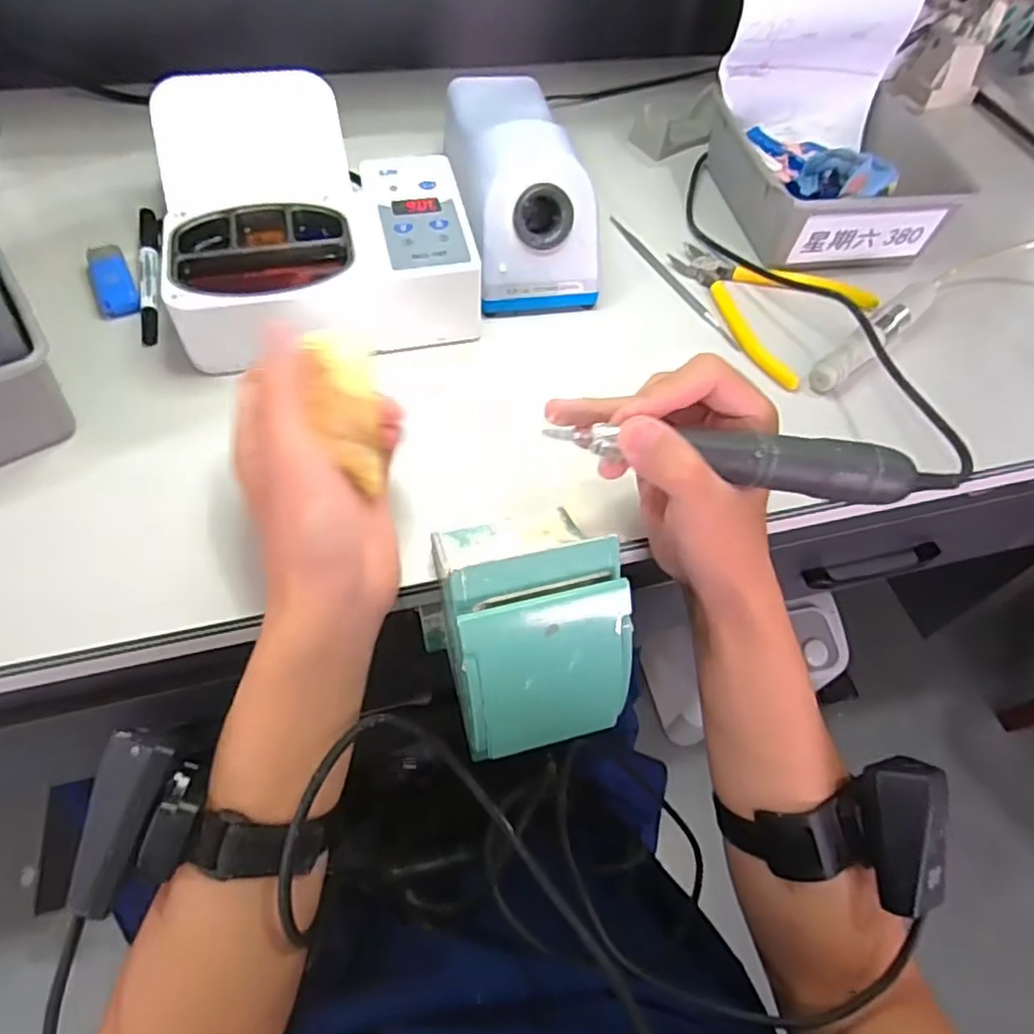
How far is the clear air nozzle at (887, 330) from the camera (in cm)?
46.0
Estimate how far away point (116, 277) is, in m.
0.44
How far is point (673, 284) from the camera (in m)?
0.49
